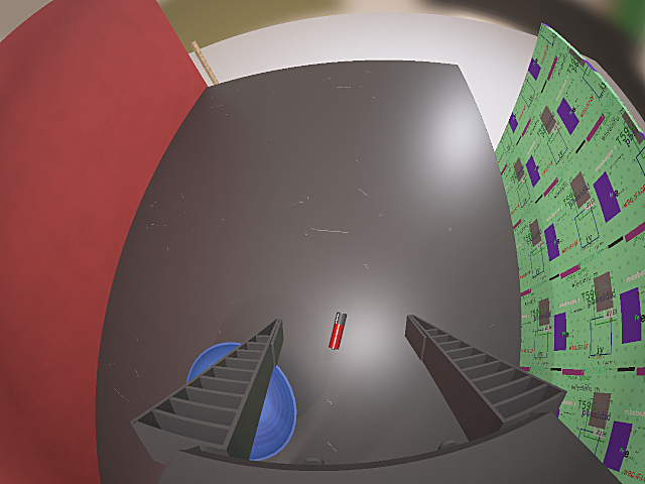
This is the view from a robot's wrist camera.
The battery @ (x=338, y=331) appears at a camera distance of 31.8 centimetres.
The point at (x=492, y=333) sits 28.2 centimetres from the camera.
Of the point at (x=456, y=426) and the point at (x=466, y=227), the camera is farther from the point at (x=466, y=227).
